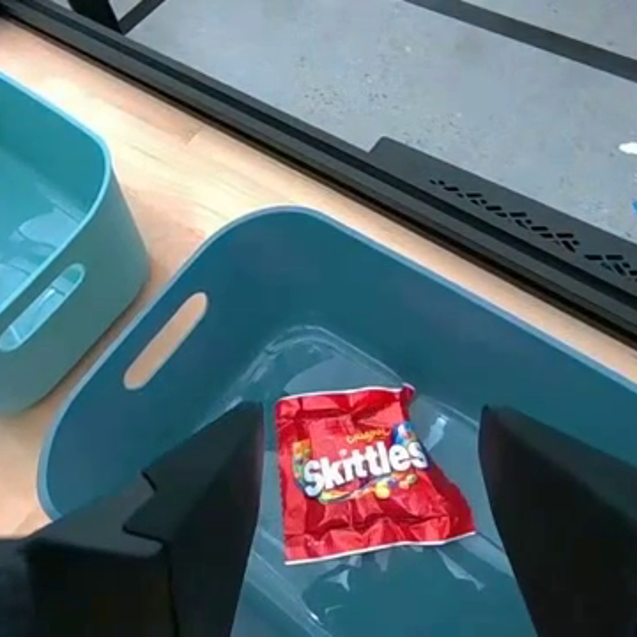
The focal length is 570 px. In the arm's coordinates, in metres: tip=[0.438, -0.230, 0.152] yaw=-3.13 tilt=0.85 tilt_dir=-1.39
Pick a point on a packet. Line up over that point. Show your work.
Packet: pixel (372, 498)
Going straight down, the gripper lands at: (412, 523)
Gap right in the picture: about -0.015 m
Gap up in the picture: about 0.010 m
Picture right, in the arm's axes = (cos(yaw), sin(yaw)) = (cos(-3.13), sin(-3.13)) = (-1.000, -0.012)
Picture up, in the arm's axes = (-sin(yaw), cos(yaw)) = (0.012, -1.000)
Move = gap right * picture right + gap up * picture up = -0.015 * (-1.000, -0.012) + 0.010 * (0.012, -1.000) = (0.015, -0.010) m
New position = tip + move = (0.438, -0.230) + (0.015, -0.010) = (0.453, -0.240) m
Length of the move = sqrt(0.015^2 + (-0.010)^2) = 0.018 m
Lined up before moving (within 0.02 m)? 0.018 < 0.02, so yes
